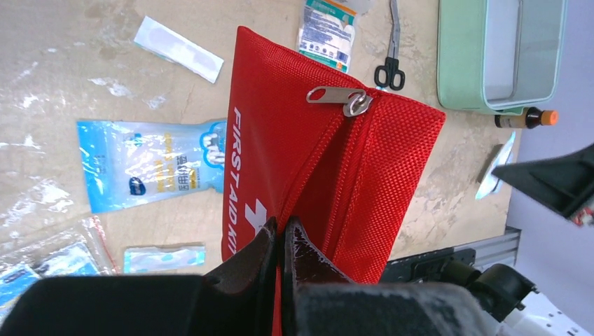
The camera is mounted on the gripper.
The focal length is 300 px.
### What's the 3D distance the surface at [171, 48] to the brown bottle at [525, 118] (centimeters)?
64.0 cm

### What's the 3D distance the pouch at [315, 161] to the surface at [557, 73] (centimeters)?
70.2 cm

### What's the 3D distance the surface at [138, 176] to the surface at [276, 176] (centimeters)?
24.6 cm

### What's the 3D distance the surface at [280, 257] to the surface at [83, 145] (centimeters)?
29.8 cm

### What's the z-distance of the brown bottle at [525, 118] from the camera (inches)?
23.1 in

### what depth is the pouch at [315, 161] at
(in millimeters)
115 mm

